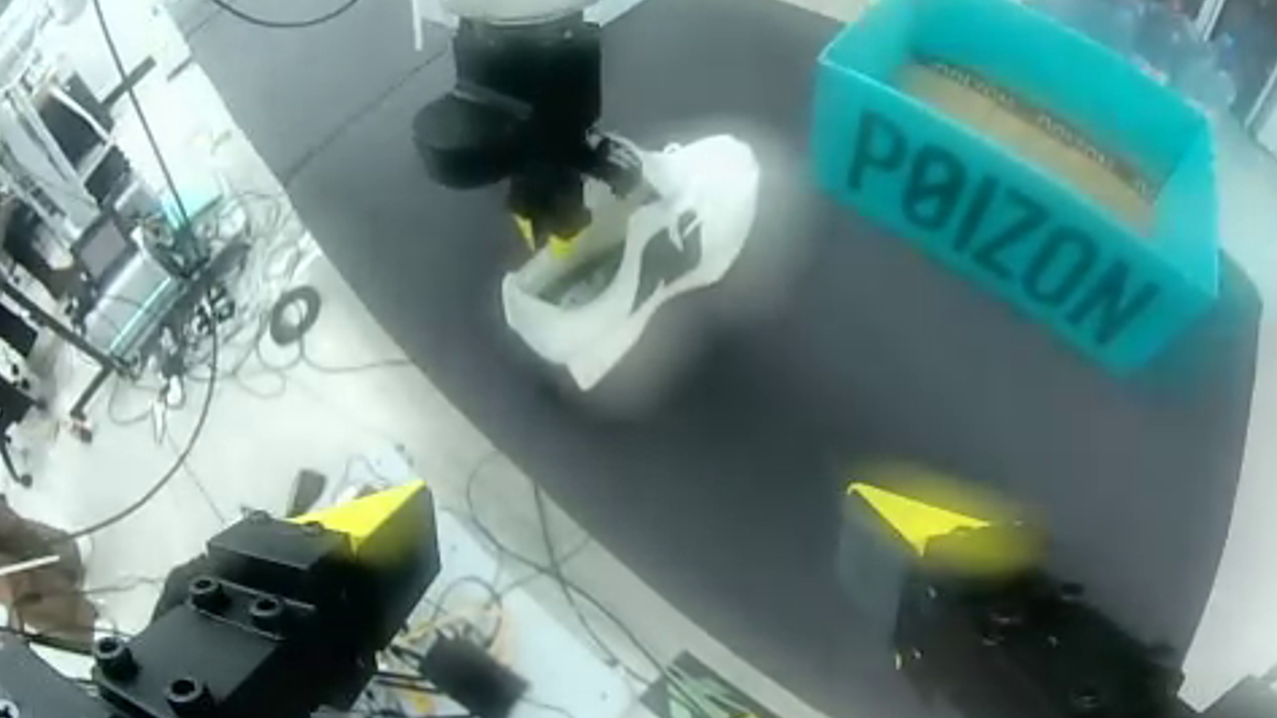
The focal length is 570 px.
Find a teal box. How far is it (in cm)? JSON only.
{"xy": [1100, 279], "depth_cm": 36.5}
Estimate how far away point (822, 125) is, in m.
0.499
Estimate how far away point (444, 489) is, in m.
1.192
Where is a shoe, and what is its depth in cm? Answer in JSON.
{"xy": [584, 300], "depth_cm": 47.0}
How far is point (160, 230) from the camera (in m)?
1.611
